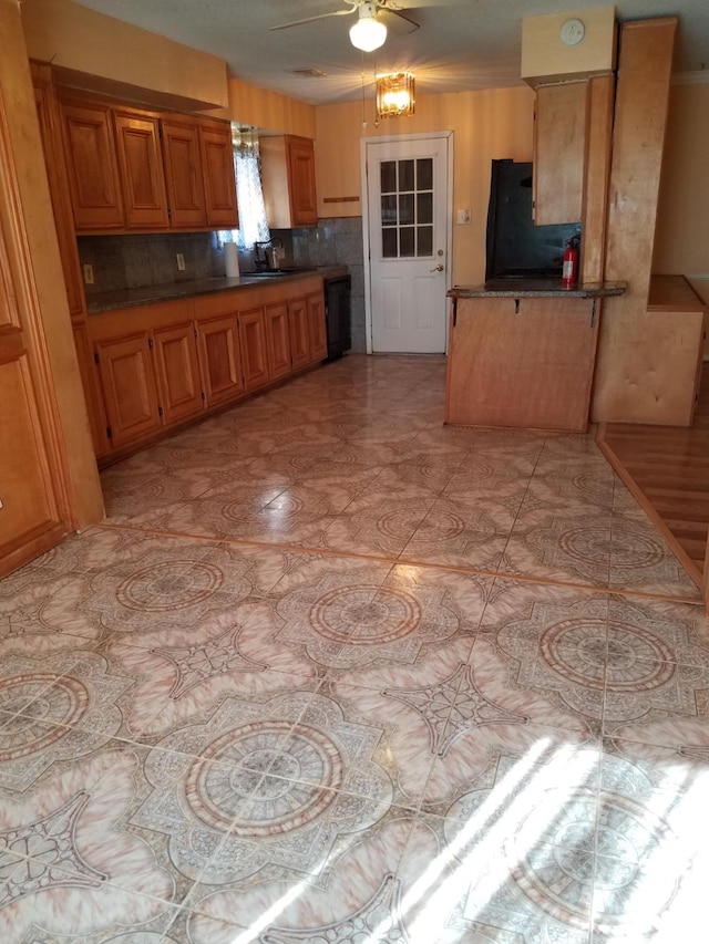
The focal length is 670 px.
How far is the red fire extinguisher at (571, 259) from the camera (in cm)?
434.0
